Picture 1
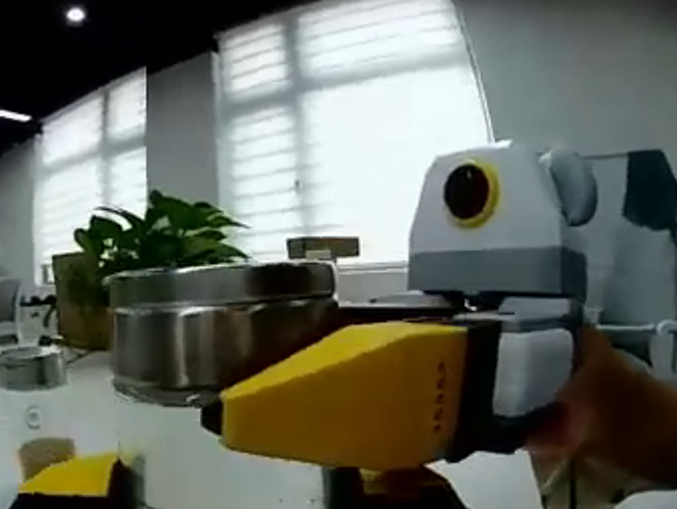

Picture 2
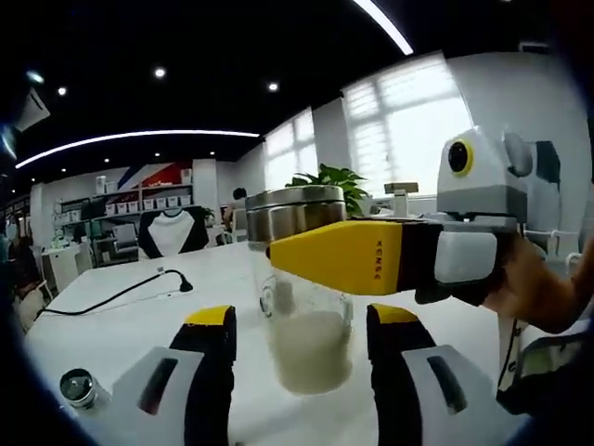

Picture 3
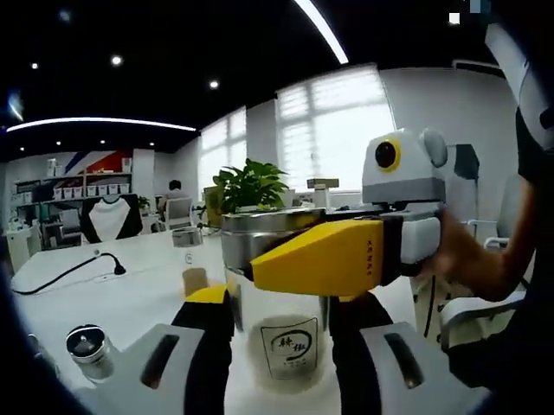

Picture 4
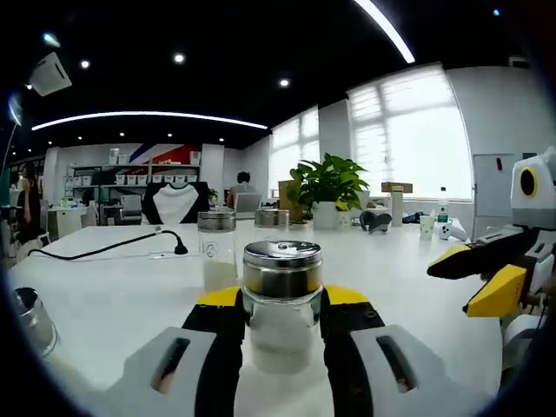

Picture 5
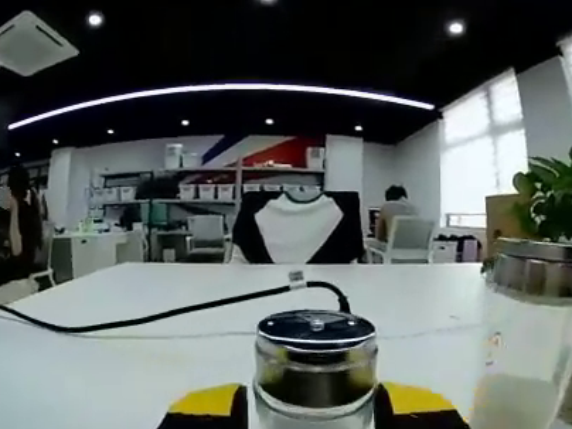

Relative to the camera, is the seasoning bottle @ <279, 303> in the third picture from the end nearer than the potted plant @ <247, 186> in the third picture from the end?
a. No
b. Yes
b. Yes
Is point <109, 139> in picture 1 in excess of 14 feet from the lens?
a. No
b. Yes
a. No
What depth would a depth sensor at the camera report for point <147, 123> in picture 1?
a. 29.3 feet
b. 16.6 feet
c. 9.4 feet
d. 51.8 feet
c. 9.4 feet
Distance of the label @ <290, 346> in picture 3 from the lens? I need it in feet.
0.2 feet.
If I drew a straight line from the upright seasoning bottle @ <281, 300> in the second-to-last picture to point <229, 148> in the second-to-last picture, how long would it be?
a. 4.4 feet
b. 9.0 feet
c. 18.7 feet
c. 18.7 feet
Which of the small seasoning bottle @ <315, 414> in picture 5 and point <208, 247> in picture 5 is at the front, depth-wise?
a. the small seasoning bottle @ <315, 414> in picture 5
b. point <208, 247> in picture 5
a. the small seasoning bottle @ <315, 414> in picture 5
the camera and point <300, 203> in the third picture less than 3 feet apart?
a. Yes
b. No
b. No
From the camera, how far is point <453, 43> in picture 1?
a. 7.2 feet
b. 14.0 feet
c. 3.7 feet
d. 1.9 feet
a. 7.2 feet
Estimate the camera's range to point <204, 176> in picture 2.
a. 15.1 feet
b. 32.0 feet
a. 15.1 feet
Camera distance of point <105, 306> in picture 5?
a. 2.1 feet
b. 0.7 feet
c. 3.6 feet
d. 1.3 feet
d. 1.3 feet
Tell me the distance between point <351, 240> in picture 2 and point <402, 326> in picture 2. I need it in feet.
0.2 feet.
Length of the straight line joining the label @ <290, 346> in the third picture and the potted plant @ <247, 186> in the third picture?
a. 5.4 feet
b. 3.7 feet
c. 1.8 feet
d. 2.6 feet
d. 2.6 feet
